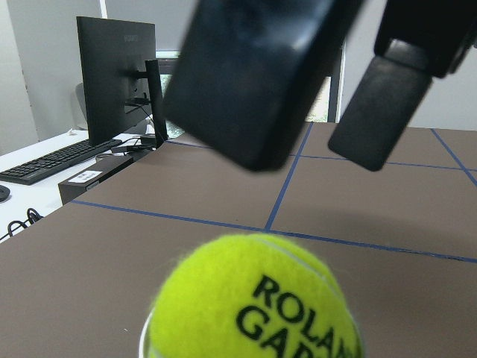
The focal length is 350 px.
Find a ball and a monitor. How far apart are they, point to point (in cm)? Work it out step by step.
Ball: pixel (252, 296), depth ≈ 11.1 cm
Monitor: pixel (120, 65), depth ≈ 99.8 cm
Difference in the image plane ≈ 50.6 cm
Depth difference = 99.8 − 11.1 = 88.7 cm
Distance = √(difference in the image plane² + depth difference²) = √(50.6² + 88.7²) = 102.1 cm
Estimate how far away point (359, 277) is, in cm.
47.3
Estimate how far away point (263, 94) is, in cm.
11.5
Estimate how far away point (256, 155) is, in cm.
12.2
